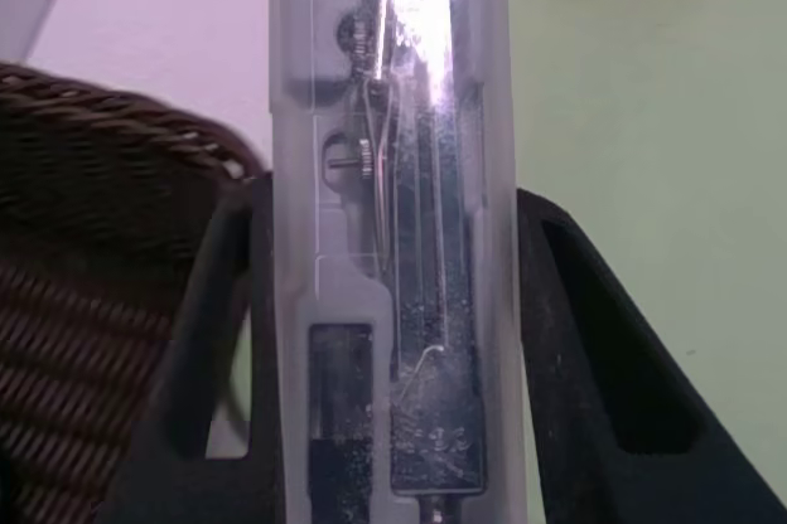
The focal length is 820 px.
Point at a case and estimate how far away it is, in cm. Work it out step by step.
Position in the image: (391, 73)
Endpoints: (274, 211), (515, 203)
Apparent size = √((515 - 274)² + (211 - 203)²) = 241 px
Real size ≈ 4.4 cm
Depth = focal length × real size / apparent size = 820 × 4.4 / 241 = 15.0 cm
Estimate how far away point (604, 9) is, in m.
0.350
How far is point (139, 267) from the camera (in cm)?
35.3
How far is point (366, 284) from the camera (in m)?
0.144
